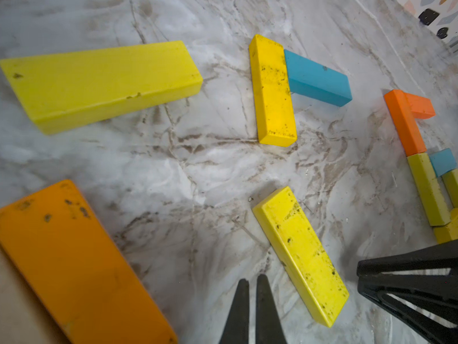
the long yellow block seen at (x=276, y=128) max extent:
92 mm
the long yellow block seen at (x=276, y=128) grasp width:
32 mm
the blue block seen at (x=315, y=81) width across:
34 mm
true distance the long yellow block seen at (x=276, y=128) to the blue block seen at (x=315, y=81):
78 mm
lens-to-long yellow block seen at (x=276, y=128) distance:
149 mm
